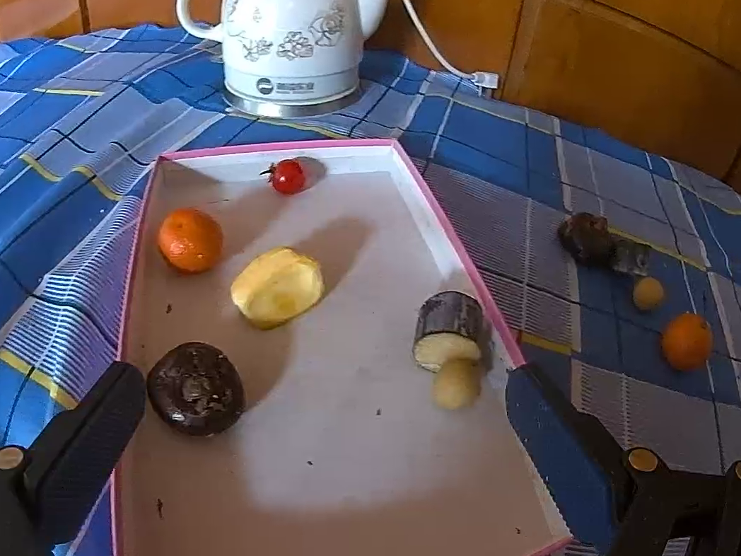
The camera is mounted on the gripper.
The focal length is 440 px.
Q: In terms of distance from the camera, is the white electric kettle closer or farther than the peeled yellow fruit @ <277, 287>?
A: farther
Q: The small pale fruit @ <456, 385> is the goal; which way does the cherry tomato @ <288, 176> move relative to the camera: farther or closer?
A: closer
Q: Is the peeled yellow fruit @ <277, 287> too big across to fit between gripper fingers set to 3 centimeters?
A: yes
Q: From the camera's point of view, does the cherry tomato @ <288, 176> need to move closer or farther to get to the dark passion fruit @ <196, 388>?
A: closer
Q: which direction does the dark passion fruit @ <196, 388> have to move sideways to be centered in the pic?
A: right
Q: To get to the cherry tomato @ <288, 176>, does the white electric kettle need to travel up or down in the frame?
A: down
Q: Toward which side of the frame must the dark passion fruit @ <196, 388> be moved to get to the small pale fruit @ <456, 385>? Say left or right.
A: right
